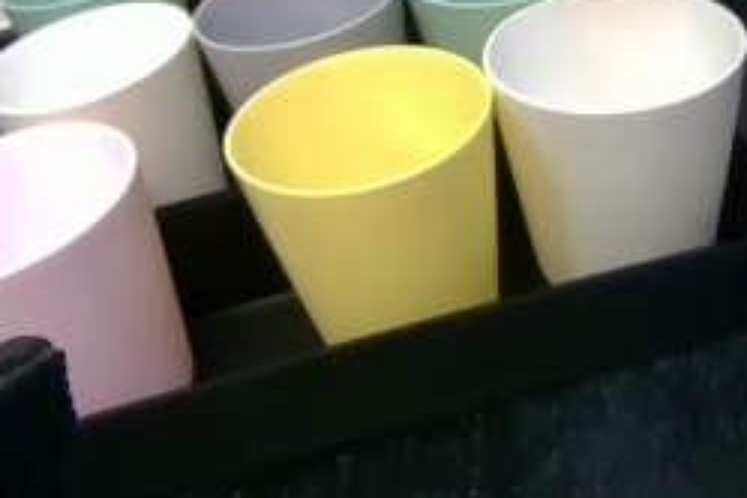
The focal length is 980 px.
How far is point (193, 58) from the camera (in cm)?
35.0
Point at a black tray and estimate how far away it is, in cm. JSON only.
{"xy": [295, 397], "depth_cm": 27.2}
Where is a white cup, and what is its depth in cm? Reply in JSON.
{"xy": [613, 64], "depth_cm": 30.8}
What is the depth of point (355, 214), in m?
0.248
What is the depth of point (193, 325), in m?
0.345
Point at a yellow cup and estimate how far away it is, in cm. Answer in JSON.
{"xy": [361, 154], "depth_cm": 31.2}
